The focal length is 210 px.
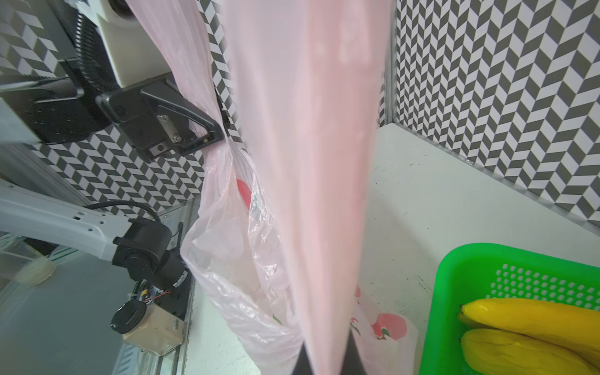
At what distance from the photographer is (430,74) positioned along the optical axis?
0.572 metres

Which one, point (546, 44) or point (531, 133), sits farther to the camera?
point (531, 133)

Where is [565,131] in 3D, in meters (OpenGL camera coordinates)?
(0.411, 0.108, -0.352)

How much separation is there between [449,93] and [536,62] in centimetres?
18.6

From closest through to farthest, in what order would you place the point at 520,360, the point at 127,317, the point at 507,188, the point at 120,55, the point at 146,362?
the point at 120,55, the point at 520,360, the point at 127,317, the point at 146,362, the point at 507,188

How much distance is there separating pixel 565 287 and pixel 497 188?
0.285 metres

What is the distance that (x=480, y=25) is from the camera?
0.422 m

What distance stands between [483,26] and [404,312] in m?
0.536

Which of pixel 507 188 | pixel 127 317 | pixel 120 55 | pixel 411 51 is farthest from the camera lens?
pixel 411 51

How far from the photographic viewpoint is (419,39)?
568 mm

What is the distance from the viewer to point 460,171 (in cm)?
53.2

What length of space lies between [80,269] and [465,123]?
3.627 feet

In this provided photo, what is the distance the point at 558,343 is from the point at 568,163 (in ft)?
1.057

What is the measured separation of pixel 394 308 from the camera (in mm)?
338

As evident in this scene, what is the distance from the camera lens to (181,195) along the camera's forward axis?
709mm

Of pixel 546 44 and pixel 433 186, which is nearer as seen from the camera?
pixel 546 44

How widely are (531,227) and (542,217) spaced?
3.8cm

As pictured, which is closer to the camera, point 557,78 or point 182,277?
point 557,78

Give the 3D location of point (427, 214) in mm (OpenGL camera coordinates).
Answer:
(231, -35, -459)

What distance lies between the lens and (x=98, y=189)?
615mm

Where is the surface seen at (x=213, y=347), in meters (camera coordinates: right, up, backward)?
(-0.189, -0.244, -0.362)

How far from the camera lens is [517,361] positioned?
214mm

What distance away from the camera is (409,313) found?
0.327m
